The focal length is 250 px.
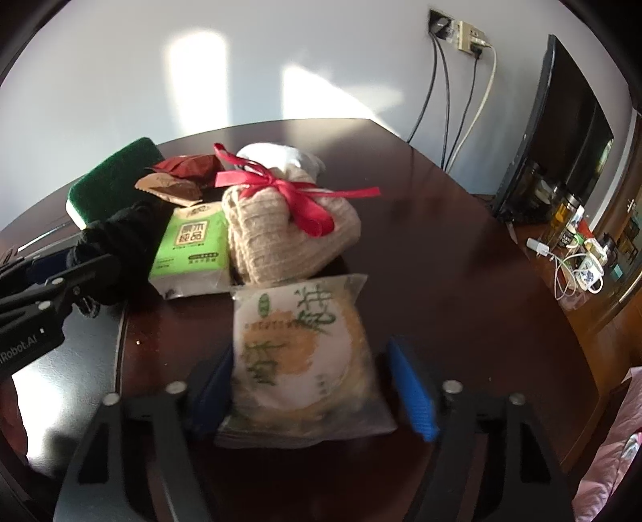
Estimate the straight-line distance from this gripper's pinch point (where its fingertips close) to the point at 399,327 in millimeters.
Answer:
49

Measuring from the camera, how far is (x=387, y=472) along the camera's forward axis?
0.269 ft

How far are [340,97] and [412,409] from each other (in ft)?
1.646

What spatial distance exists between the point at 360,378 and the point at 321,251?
0.068 metres

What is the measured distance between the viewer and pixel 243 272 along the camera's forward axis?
12.8 centimetres

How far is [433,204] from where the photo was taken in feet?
0.729

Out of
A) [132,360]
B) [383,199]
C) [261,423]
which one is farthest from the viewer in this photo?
[383,199]

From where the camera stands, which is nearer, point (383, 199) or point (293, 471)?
point (293, 471)

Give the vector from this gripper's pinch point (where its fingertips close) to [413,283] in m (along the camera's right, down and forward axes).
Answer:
(0.066, -0.030, 0.026)

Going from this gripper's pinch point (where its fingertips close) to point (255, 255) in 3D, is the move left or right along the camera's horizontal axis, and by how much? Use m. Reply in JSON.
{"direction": "left", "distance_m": 0.029}

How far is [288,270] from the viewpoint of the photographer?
0.124 meters

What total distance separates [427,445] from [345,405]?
2.09 inches

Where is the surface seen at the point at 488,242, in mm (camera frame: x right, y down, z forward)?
(165, -30, 189)

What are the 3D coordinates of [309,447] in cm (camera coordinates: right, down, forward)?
(-0.2, 7.9, 9.2)

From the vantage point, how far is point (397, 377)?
0.095m

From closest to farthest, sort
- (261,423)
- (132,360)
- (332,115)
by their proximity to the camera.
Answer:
1. (261,423)
2. (132,360)
3. (332,115)

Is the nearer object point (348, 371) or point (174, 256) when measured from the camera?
point (348, 371)

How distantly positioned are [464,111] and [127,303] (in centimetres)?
72.9

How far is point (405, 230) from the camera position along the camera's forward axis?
192mm

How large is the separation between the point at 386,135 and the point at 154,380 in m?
0.447

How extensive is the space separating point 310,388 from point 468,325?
11.2 cm

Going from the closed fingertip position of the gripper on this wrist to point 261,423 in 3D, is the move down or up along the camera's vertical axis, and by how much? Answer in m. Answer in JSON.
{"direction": "down", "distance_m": 0.023}

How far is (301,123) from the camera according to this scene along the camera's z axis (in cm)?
38.7

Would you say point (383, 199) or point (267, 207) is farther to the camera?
point (383, 199)

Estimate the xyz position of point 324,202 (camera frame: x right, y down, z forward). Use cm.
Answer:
(0.6, -4.0, 13.3)

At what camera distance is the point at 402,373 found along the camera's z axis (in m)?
0.090

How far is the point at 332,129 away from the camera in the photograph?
36.4 cm
